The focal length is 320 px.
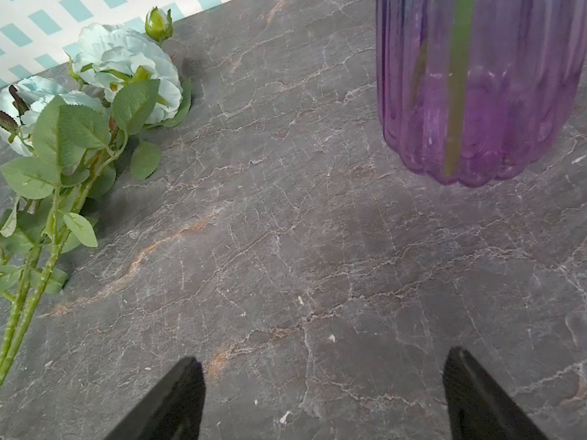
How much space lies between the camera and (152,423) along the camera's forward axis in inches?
2.98

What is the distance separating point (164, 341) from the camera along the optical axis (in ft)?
0.80

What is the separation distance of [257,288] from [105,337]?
13.0cm

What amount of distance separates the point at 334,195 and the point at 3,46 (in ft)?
1.98

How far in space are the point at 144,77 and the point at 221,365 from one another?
9.59 inches

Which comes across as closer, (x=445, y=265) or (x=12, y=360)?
(x=445, y=265)

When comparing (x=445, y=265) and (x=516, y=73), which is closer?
(x=516, y=73)

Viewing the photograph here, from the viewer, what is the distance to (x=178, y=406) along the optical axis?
0.09m

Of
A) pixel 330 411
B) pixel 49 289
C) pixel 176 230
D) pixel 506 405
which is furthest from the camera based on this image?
pixel 49 289

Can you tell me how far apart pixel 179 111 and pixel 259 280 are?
8.06 inches

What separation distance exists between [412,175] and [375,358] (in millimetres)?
113

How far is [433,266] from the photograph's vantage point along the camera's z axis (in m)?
0.19

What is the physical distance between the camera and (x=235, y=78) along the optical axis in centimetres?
33.5

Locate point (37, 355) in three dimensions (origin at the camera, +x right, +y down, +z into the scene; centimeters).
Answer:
(-20.5, 10.1, 28.7)

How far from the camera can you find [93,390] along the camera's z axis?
0.827 ft

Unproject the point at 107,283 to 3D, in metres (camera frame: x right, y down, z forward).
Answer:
(-0.155, 0.048, 0.289)

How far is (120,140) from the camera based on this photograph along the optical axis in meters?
0.30

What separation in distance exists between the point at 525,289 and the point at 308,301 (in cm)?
12.4

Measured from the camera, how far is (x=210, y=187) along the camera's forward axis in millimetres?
286

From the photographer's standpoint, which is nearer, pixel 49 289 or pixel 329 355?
pixel 329 355

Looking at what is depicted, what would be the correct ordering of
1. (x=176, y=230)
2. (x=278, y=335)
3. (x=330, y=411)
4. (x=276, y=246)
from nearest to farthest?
(x=330, y=411), (x=278, y=335), (x=276, y=246), (x=176, y=230)

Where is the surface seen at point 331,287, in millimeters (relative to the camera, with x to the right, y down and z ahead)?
(26, 40, 211)

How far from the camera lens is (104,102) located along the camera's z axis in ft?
1.15
